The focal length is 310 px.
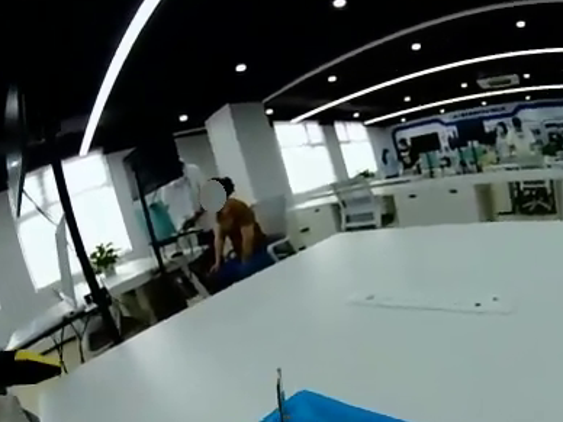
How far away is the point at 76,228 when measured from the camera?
76.3 centimetres

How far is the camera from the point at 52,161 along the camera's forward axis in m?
0.754

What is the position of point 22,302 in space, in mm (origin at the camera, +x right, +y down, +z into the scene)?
(-3464, 950, 2854)

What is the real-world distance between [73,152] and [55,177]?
3.923 metres

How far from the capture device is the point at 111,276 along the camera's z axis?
2.509 meters

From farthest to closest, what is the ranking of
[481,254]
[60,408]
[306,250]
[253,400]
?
[306,250], [481,254], [60,408], [253,400]

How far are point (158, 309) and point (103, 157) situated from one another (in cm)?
278.8

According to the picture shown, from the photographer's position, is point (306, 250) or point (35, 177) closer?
point (306, 250)

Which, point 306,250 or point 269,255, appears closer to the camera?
point 306,250

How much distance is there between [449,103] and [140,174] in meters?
5.703

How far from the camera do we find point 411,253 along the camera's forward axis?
71.8cm

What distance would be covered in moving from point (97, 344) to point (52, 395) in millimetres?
1728

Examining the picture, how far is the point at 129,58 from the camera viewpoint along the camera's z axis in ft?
8.388

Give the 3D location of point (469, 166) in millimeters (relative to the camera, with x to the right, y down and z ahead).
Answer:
(3209, -954, 4585)

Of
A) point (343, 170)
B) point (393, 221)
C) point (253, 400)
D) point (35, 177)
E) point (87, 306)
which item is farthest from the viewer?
point (343, 170)

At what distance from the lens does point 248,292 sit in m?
0.770

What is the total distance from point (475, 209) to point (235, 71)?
10.182 feet

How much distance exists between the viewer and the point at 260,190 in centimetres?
437.9

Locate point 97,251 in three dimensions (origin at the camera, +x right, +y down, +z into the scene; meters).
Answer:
(-1.848, 0.316, 2.675)

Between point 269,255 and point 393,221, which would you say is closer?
point 269,255

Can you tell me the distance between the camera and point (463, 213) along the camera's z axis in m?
2.225

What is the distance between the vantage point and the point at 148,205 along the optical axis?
1864mm

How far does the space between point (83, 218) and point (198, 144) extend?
7.271 feet
